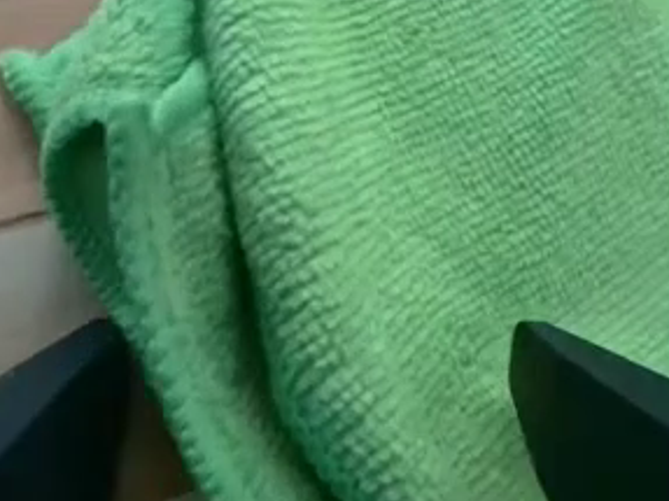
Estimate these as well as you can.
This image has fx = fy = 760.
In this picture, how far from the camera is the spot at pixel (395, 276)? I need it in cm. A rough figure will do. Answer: 11cm
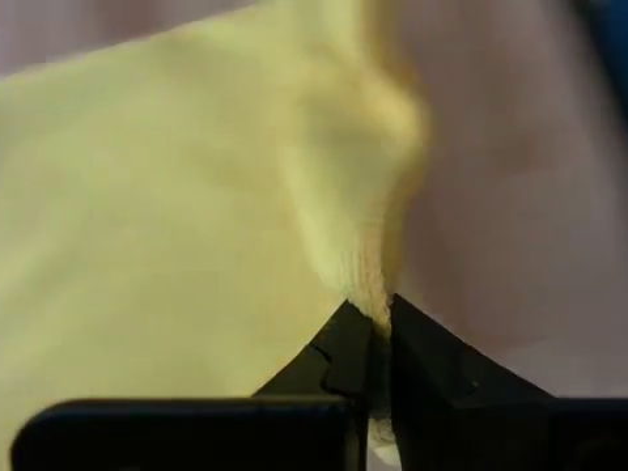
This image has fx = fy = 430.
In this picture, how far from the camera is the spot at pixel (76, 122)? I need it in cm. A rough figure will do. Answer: 22cm
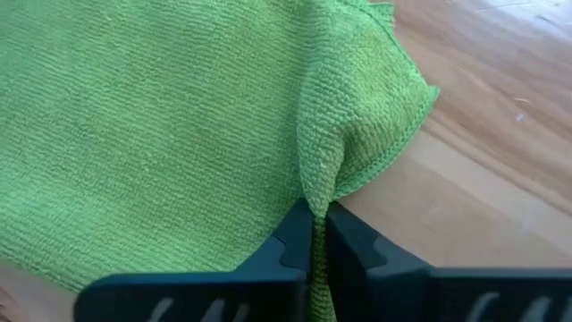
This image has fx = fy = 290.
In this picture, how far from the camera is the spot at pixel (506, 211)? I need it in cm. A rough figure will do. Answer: 10cm
